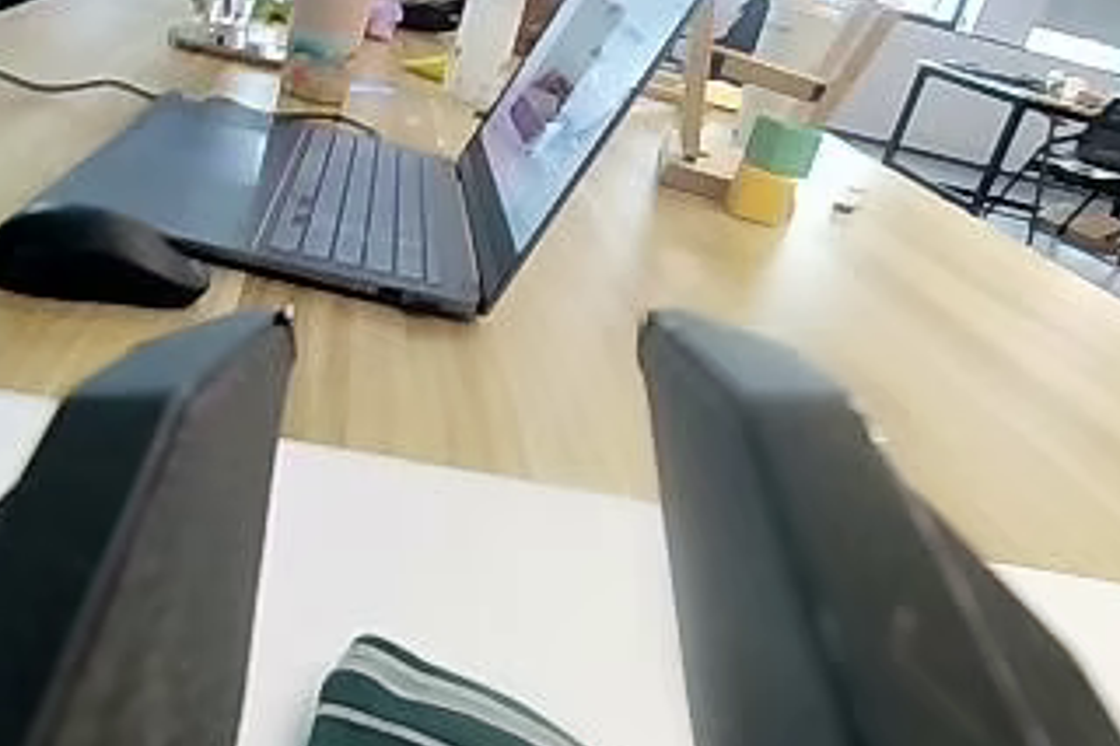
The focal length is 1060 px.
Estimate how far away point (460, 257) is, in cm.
59.2
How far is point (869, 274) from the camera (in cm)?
79.7
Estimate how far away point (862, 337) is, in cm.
64.7
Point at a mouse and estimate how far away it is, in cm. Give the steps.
Position in the image: (96, 250)
Opposite edges: (91, 301), (100, 207)
Apparent size = sqrt((100 - 91)**2 + (301 - 207)**2) = 94 px
Physical size ~ 4.1 cm
Depth = focal length * physical size / apparent size = 1060 * 4.1 / 94 = 46.2 cm
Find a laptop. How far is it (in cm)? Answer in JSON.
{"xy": [407, 162], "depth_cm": 75.4}
